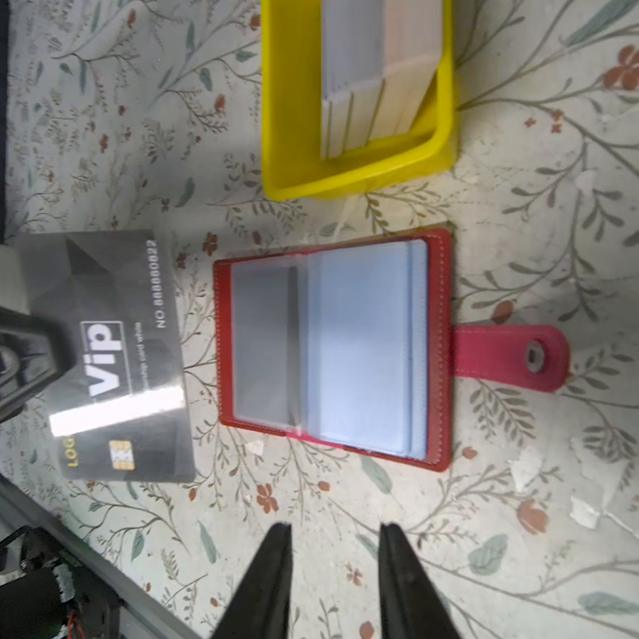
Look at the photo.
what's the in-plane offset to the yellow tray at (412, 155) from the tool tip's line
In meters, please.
right: 0.027 m, then up: 0.079 m
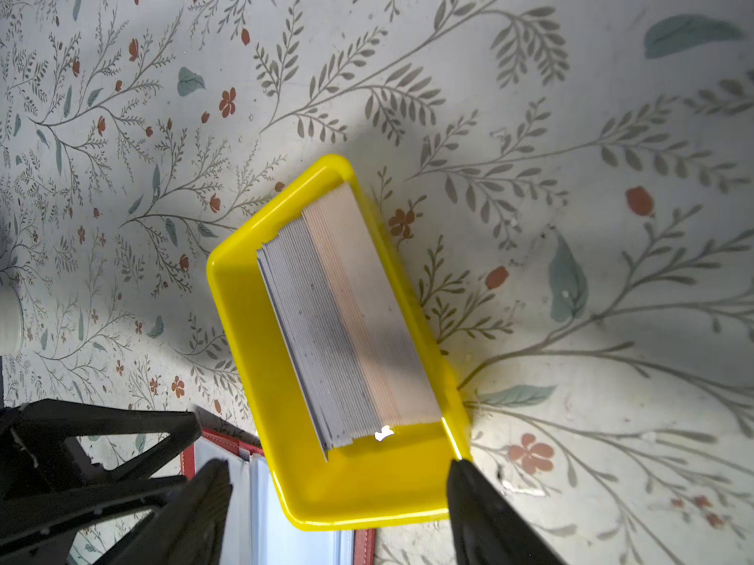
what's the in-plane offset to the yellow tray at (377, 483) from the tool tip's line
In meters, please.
right: 0.015 m, then down: 0.049 m
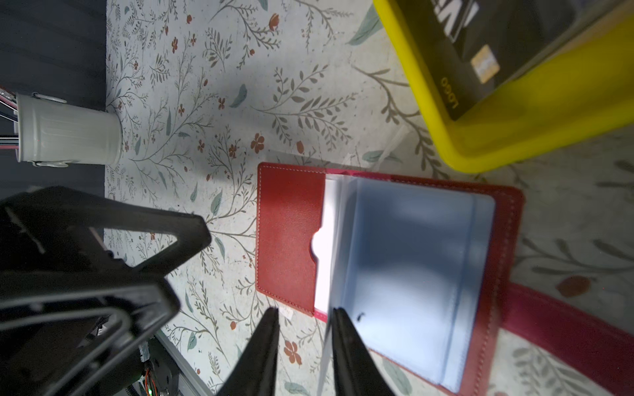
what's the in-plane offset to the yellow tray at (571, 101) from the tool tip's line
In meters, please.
right: 0.107 m, then up: 0.079 m
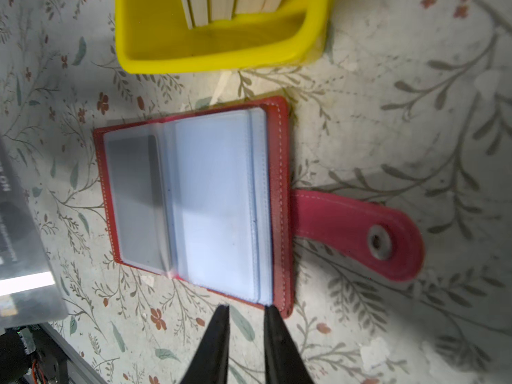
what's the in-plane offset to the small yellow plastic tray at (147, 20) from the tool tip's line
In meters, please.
left: 0.047 m, then up: 0.105 m
